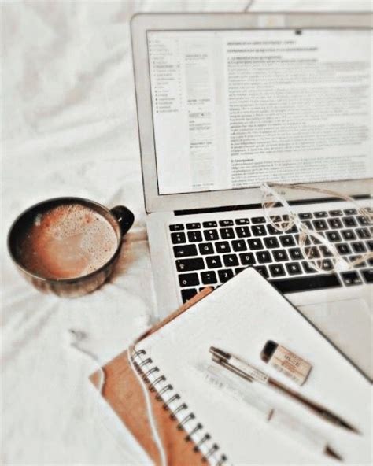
Width of the coffee mug at pixel (68, 244) please. I need it in centimeters. No need to be exact.
Roughly 13 cm.
Whats the length of the pen at pixel (269, 381)
I need it in centimeters. No need to be exact.
Roughly 16 cm.
